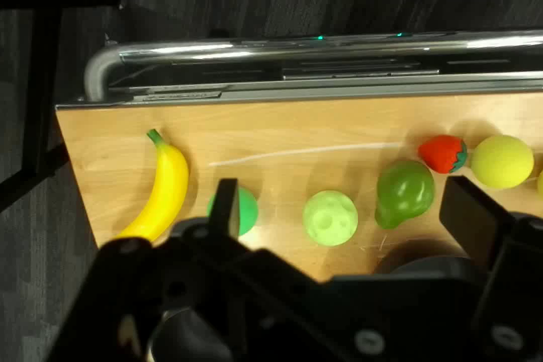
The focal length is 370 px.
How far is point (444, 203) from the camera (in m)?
0.158
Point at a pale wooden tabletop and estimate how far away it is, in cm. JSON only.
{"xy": [285, 126], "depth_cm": 41.2}
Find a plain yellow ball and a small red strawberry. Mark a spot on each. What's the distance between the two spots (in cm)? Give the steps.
Plain yellow ball: pixel (502, 162), depth: about 38.0 cm
Small red strawberry: pixel (439, 152), depth: about 40.2 cm
Difference across the image: about 5.7 cm
Depth difference = 40.2 - 38.0 = 2.2 cm
Straight-line distance = sqrt(difference across the image^2 + depth difference^2) = sqrt(5.7^2 + 2.2^2) = 6.1 cm
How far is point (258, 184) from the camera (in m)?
0.438
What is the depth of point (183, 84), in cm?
42.8
